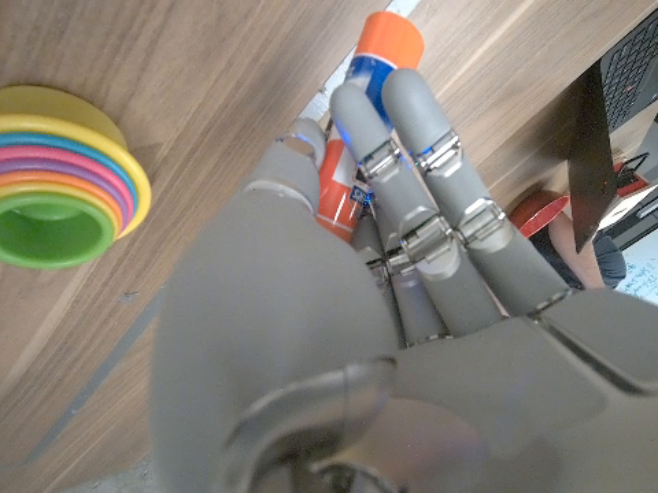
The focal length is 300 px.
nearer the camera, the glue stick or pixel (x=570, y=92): The glue stick.
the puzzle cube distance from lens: Not in the image.
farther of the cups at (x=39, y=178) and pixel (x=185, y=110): Pixel (x=185, y=110).
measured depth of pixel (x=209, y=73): 0.211 m.
